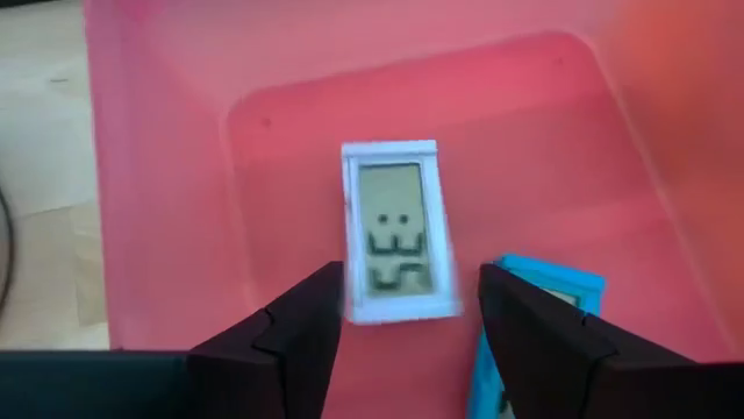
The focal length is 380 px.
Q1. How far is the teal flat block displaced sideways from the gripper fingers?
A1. right 5.5 cm

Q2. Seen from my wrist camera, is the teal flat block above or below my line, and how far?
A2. down 0.7 cm

